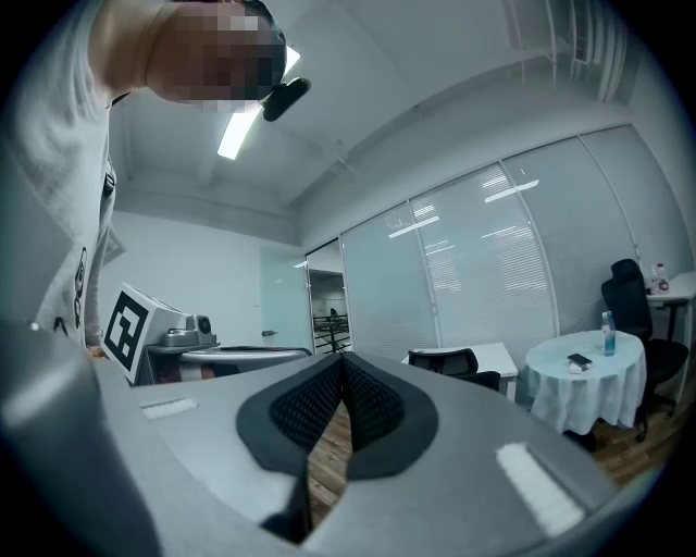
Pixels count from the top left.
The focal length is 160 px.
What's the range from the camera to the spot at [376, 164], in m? 2.274 metres
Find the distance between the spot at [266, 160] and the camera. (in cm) 216.6 centimetres
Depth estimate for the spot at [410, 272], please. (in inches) 74.5 inches
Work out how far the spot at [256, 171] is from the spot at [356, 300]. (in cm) 272.4 centimetres
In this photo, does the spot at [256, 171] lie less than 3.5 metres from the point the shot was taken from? Yes
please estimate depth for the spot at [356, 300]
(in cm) 240.4 centimetres
